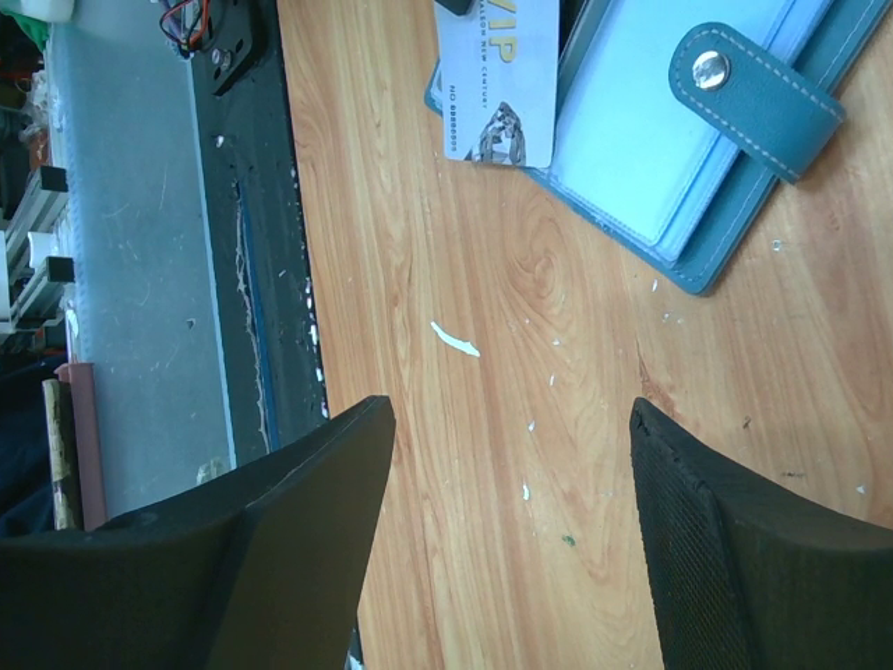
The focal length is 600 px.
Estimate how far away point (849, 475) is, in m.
0.16
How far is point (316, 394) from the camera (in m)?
0.34
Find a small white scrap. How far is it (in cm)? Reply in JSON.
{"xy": [454, 342], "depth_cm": 26.0}
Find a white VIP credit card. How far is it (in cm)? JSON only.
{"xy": [498, 42], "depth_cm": 21.5}
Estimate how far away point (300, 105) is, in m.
0.34
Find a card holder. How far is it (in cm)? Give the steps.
Location: (758, 97)
Opposite edges: (671, 56), (807, 167)
Apparent size = sqrt((807 - 671)^2 + (167 - 56)^2) = 176 px
Real size: about 4.6 cm
Depth = focal length * real size / apparent size = 600 * 4.6 / 176 = 15.7 cm
